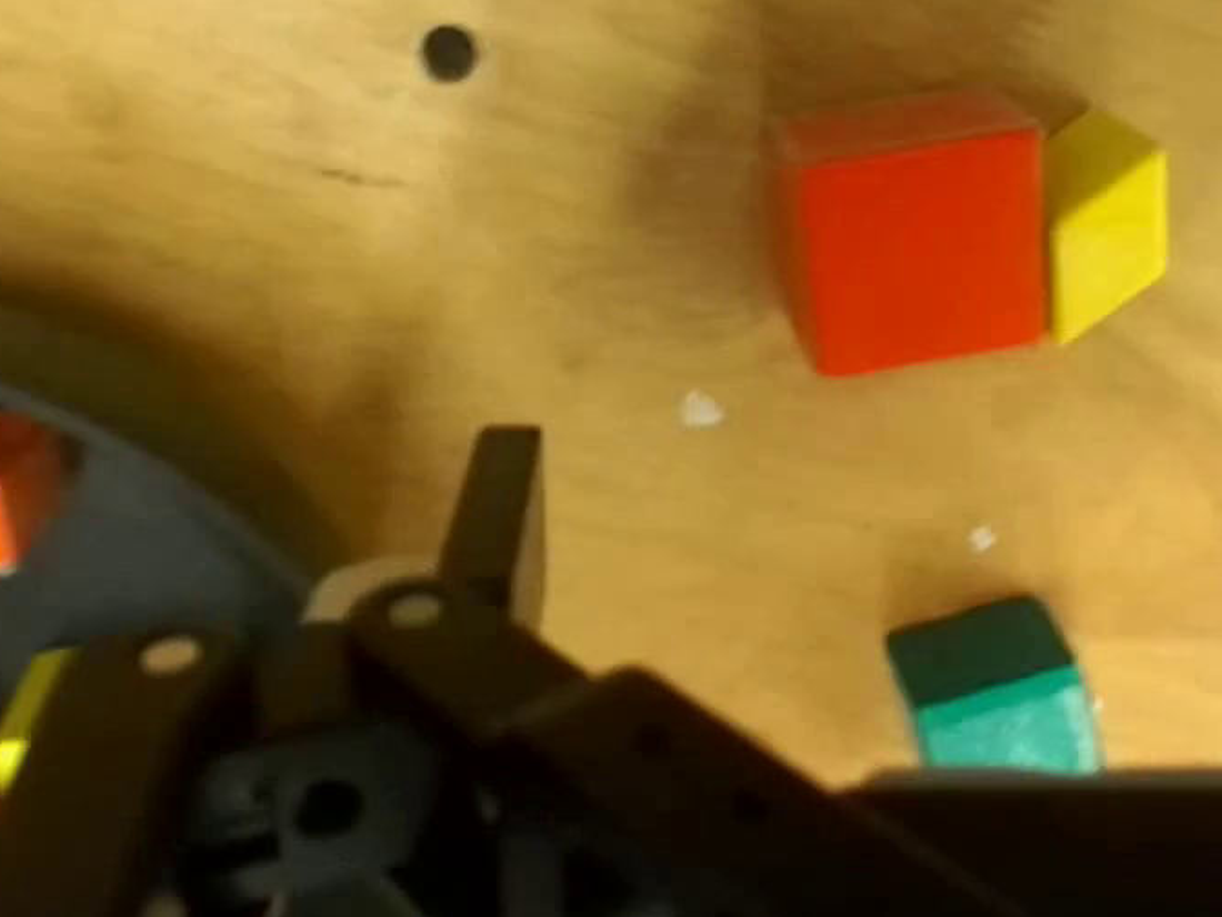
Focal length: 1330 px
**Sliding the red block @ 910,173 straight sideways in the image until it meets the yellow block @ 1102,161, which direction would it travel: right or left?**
Right.

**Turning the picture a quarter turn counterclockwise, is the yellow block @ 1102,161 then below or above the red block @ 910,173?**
Above.

